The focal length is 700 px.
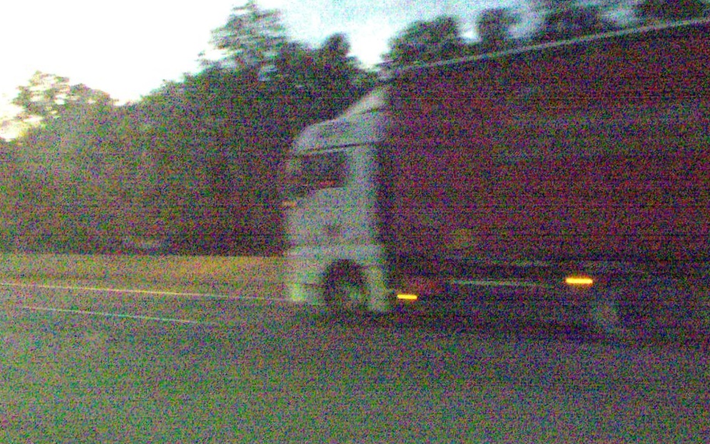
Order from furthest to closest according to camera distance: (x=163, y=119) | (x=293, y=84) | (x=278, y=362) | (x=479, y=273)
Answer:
1. (x=163, y=119)
2. (x=293, y=84)
3. (x=479, y=273)
4. (x=278, y=362)

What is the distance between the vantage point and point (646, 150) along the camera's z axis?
8.67 meters

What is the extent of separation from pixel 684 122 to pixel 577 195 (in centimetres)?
166

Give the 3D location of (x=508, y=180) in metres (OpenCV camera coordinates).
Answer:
(2.22, -0.58, 9.94)

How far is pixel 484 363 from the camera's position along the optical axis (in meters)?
7.90

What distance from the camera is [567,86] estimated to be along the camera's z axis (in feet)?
30.7

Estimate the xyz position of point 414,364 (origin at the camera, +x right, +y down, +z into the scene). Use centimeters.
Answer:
(69, 156, 794)

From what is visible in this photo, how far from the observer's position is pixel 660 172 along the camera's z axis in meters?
8.54

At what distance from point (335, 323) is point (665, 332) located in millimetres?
5352

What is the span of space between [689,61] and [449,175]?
147 inches

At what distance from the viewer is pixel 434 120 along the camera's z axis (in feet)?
36.7

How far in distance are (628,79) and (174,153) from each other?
64.8 m

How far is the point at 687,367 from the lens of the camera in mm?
7375

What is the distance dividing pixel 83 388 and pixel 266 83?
48980 mm

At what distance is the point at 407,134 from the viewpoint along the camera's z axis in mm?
11252

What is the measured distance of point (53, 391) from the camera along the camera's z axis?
7133 mm

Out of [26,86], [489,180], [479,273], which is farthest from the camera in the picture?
[26,86]

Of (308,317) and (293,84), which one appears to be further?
(293,84)

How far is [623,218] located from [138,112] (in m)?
68.1

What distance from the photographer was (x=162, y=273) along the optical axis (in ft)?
84.2

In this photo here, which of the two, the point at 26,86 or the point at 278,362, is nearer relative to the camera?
the point at 278,362

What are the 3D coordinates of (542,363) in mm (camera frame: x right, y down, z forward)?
(2154, 1569, 7869)

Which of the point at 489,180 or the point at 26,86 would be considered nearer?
the point at 489,180
